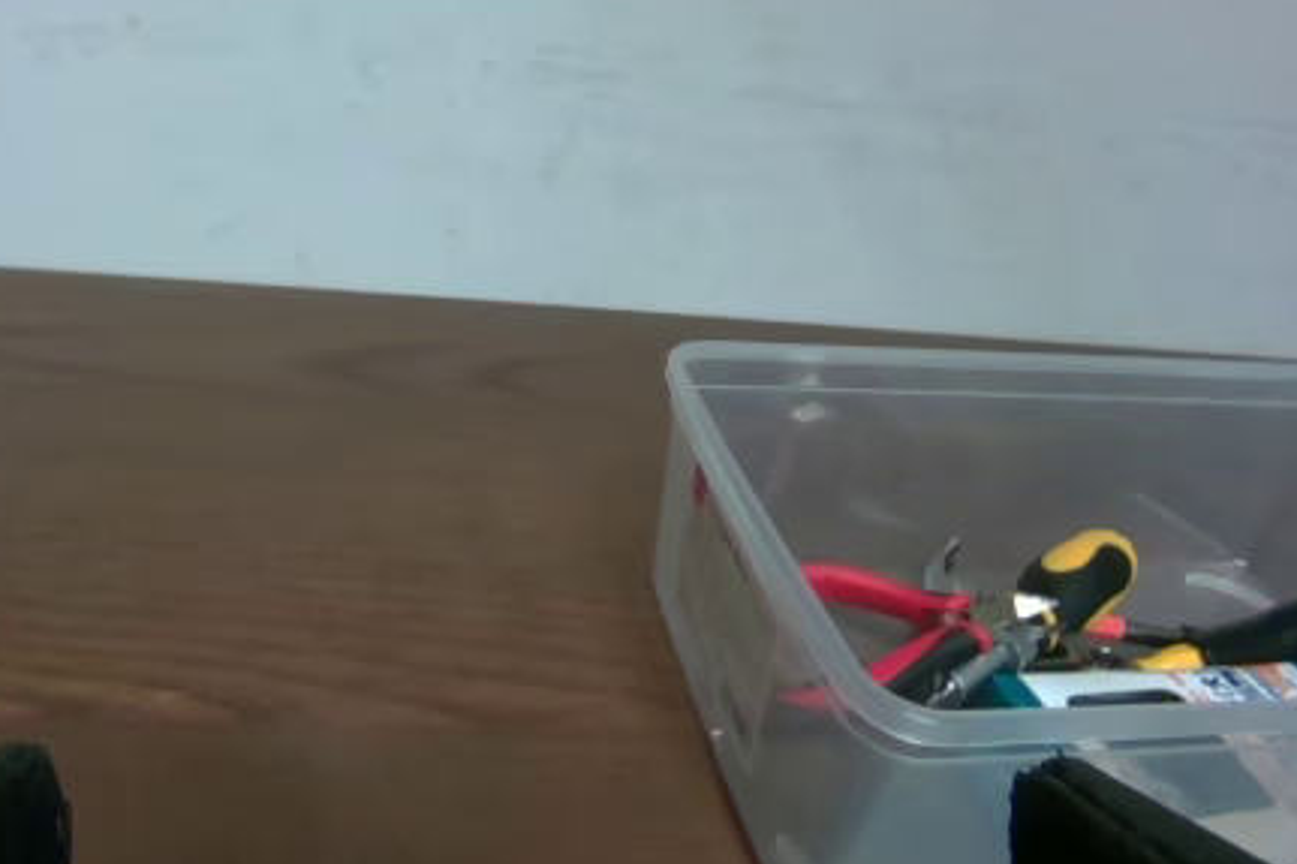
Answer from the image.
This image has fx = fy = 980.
need width of the yellow-and-black handle at (1081,573)
No need to be exact.
Roughly 3 centimetres.
How far from the camera would you say the container is? No need to be exact.
The container sits about 42 centimetres away.
So how far away from us is the yellow-and-black handle at (1081,573) in this picture? No need to be exact.
It's about 36 centimetres away.
